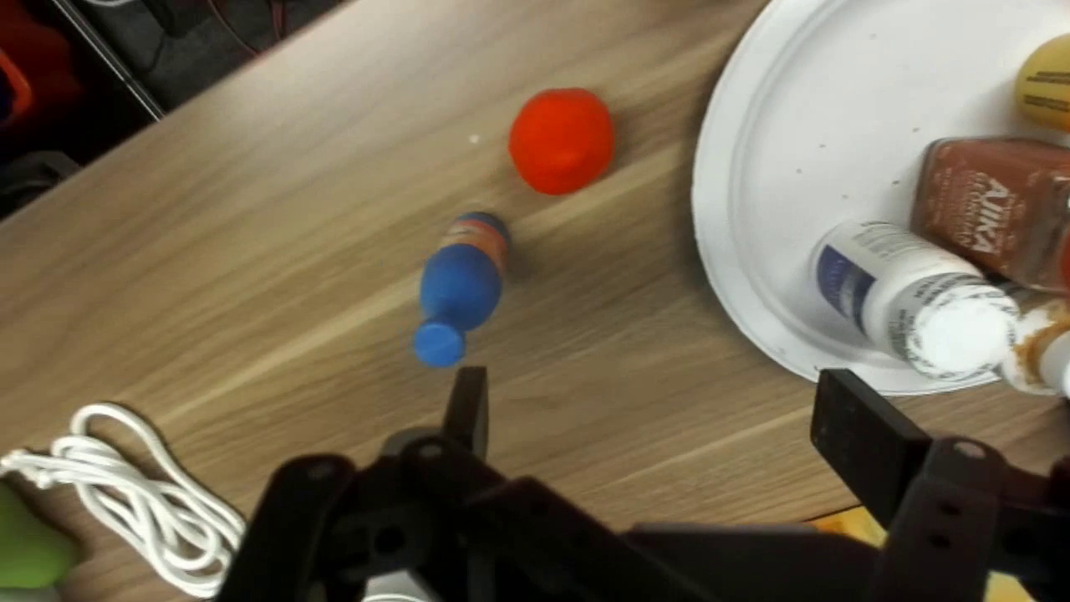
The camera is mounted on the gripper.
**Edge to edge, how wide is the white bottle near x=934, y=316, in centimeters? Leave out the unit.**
4.5

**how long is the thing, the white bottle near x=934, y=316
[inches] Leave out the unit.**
3.6

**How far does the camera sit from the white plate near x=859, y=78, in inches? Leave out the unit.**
10.5

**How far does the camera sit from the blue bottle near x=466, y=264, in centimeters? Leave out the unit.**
23.7

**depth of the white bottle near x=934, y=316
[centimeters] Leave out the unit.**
22.1

